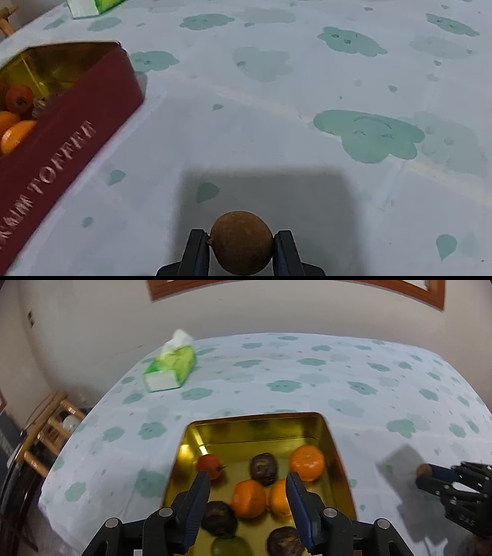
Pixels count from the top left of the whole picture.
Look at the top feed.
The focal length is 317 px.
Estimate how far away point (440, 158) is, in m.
0.157
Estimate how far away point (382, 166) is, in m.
0.161
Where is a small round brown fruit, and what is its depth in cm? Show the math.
Location: (242, 243)
Edge pixels: (227, 212), (257, 272)
Span in pixels = sqrt((257 - 227)^2 + (272 - 212)^2) = 67 px
Real span ≈ 2.6 cm
Depth = focal length * real span / span in pixels = 317 * 2.6 / 67 = 12.3 cm
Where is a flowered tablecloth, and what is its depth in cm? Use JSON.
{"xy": [345, 58], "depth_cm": 23.9}
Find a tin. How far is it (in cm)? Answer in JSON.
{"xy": [37, 170], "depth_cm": 15.9}
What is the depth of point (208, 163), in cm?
18.1
